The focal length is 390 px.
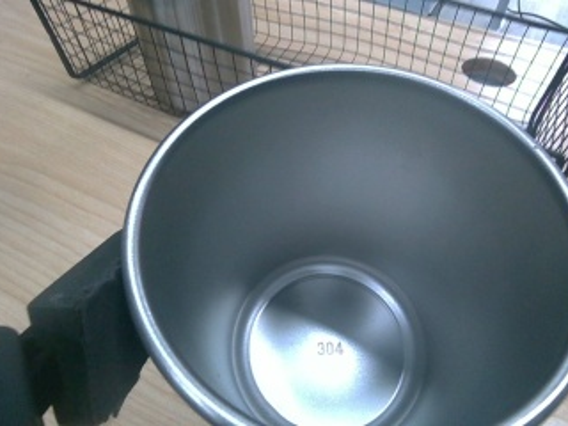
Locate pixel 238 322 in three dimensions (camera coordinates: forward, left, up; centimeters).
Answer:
(10.5, 1.2, -2.9)

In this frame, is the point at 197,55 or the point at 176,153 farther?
the point at 197,55

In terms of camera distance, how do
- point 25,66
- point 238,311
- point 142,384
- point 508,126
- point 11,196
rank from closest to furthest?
point 508,126 → point 238,311 → point 142,384 → point 11,196 → point 25,66

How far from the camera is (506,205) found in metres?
0.079

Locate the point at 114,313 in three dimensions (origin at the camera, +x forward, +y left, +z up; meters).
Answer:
(0.067, 0.029, -0.017)

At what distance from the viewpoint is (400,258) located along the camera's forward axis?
0.107 m

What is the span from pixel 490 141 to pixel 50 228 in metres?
0.259

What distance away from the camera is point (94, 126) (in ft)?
1.030

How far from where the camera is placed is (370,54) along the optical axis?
0.375 m

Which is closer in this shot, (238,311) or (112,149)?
(238,311)

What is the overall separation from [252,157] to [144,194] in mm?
29

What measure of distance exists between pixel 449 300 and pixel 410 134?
43 mm

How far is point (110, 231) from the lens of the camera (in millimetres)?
248

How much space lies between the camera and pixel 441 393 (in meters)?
0.088

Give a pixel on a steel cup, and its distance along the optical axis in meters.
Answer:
(361, 247), 0.113 meters

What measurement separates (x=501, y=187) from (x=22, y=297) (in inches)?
9.63

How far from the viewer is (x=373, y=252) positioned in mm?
112

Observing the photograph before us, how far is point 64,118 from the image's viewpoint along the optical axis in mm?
323
